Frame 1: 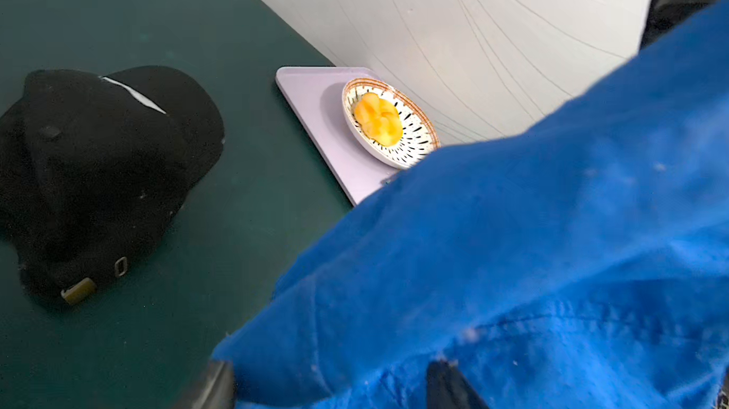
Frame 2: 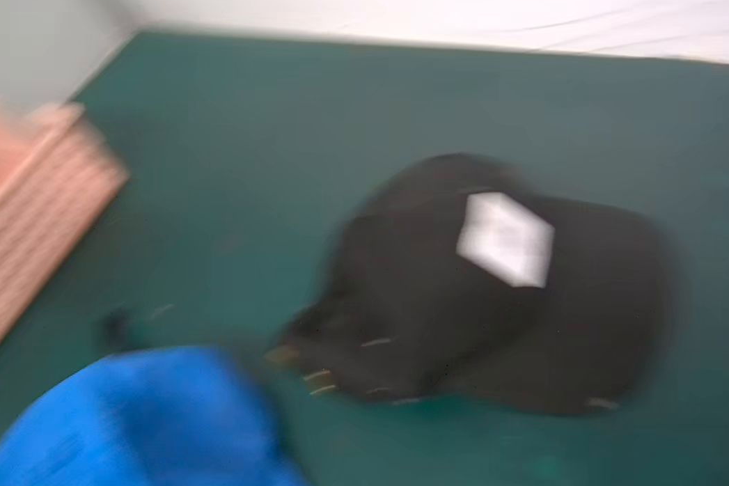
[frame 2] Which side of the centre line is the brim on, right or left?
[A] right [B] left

A

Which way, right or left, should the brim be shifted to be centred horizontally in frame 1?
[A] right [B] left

A

